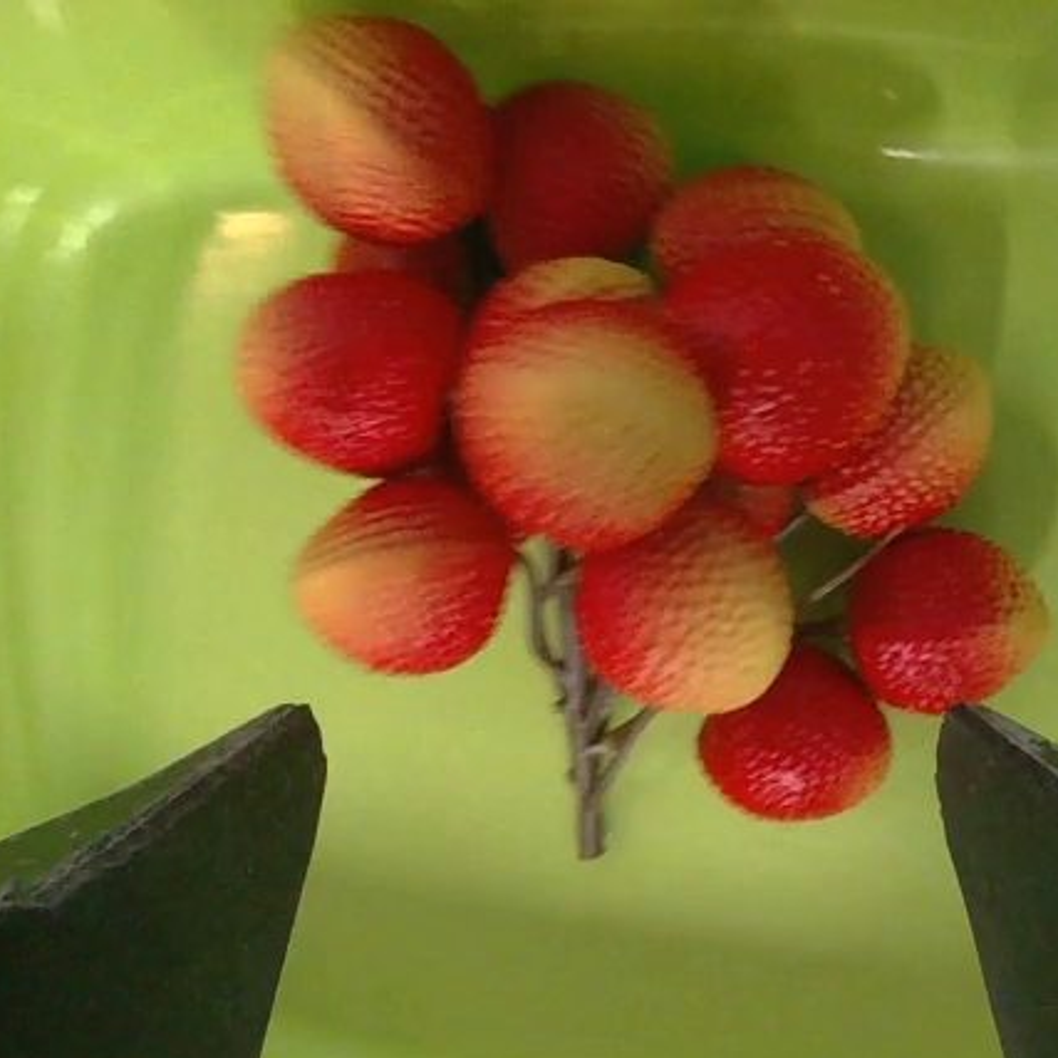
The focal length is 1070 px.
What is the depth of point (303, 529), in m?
0.260
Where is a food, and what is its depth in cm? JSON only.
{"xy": [590, 419], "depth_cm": 14.0}
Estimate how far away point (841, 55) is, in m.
0.191
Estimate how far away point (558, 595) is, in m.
0.243
